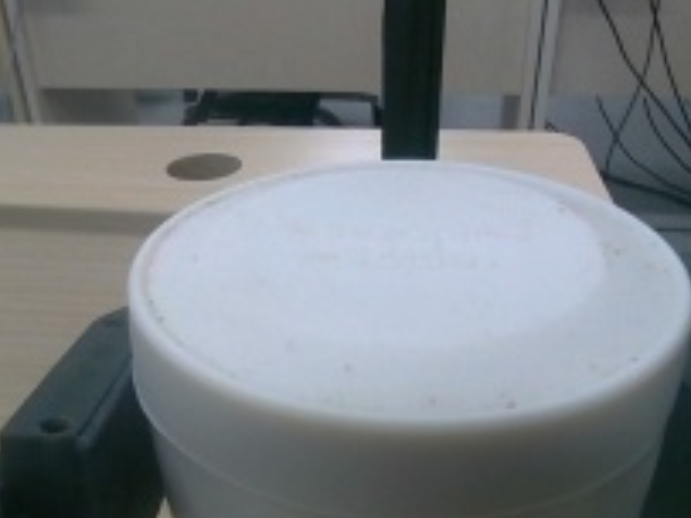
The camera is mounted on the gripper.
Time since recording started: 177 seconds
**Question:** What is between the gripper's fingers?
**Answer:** A round white container

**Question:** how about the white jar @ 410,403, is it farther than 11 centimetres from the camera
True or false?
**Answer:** false

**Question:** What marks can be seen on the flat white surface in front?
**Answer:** It has small dark specks scattered over it, mostly near the edge.

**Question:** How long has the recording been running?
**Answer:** It has been running for 177 seconds.

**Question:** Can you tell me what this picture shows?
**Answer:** A round white container with a flat top sits between dark gripper fingers, with a light wood-toned desk and some loose black cables behind it.

